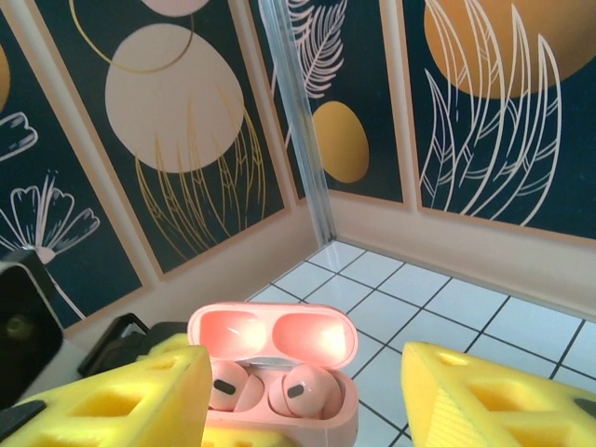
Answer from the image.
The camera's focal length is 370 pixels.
The point at x=415, y=331 and the coral-pink case at x=272, y=337 are 20.0 inches apart.
The picture puts the point at x=329, y=356 at a depth of 4.9 inches.
The depth at the coral-pink case at x=272, y=337 is 5.0 inches.
The depth of the point at x=351, y=308 is 26.0 inches.
Along the camera's viewing axis, the point at x=347, y=215 is 34.6 inches out.
